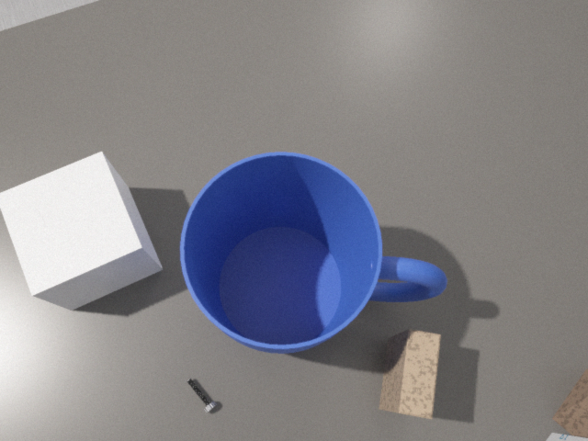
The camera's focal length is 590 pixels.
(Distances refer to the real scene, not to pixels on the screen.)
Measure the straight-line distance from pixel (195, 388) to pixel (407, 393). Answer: 11.3 cm.
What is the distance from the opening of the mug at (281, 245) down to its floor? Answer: 9.4 cm.
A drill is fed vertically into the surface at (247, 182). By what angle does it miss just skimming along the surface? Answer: 1°.
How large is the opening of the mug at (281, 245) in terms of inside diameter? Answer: 7.7 cm.
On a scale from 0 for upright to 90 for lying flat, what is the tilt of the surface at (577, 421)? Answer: 35°.
